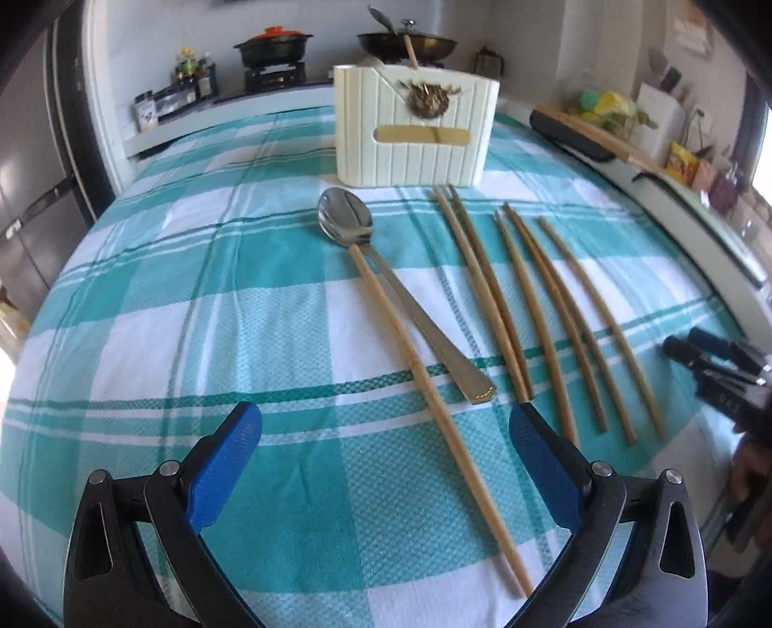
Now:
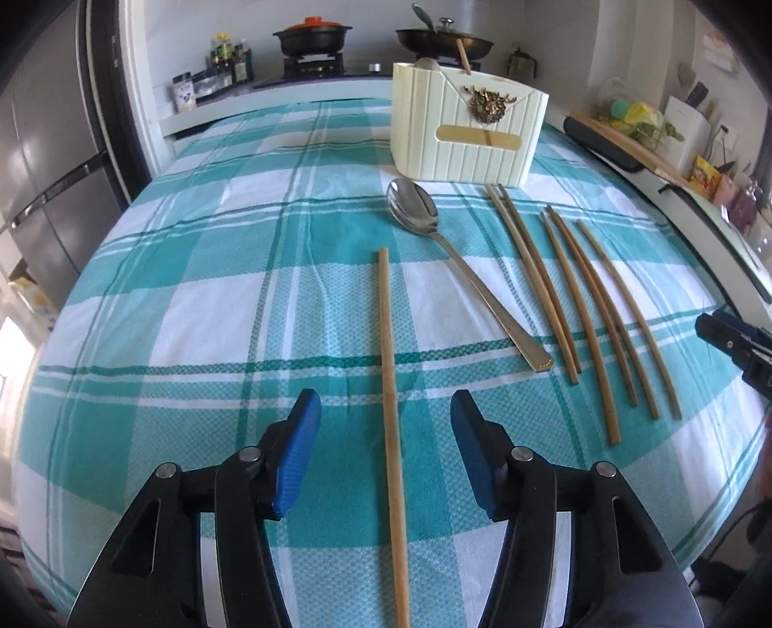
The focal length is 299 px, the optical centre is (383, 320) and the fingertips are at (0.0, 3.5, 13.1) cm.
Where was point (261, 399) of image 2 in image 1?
[176, 436]
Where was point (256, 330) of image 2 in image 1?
[176, 364]
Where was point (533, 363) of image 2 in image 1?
[468, 392]
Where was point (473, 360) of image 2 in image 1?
[396, 391]
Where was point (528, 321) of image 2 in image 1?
[469, 340]
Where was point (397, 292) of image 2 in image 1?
[316, 316]
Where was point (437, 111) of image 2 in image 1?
[373, 111]
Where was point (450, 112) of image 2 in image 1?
[387, 111]
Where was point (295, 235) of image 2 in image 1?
[222, 258]
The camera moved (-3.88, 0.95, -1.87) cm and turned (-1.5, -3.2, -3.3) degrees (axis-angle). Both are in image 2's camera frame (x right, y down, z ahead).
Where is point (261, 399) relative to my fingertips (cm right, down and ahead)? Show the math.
Match in image 1: (176, 436)
Lens distortion: too large to triangulate
Estimated depth ≈ 14.5 cm
Right of the camera ≈ -6.5 cm
Down from the camera ≈ 4.2 cm
Offset = (right, down, depth) - fingertips = (-6.5, 4.2, 14.5) - (0.0, 3.5, 13.1) = (-6.5, 0.7, 1.4) cm
Would closing now pinch that exact spot? no
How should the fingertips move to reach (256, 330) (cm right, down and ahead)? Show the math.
Match in image 1: (176, 364)
Lens distortion: too large to triangulate
Estimated depth ≈ 17.2 cm
Right of the camera ≈ -7.8 cm
Down from the camera ≈ 0.7 cm
Offset = (right, down, depth) - fingertips = (-7.8, 0.7, 17.2) - (0.0, 3.5, 13.1) = (-7.8, -2.8, 4.1) cm
Would closing now pinch that exact spot? no
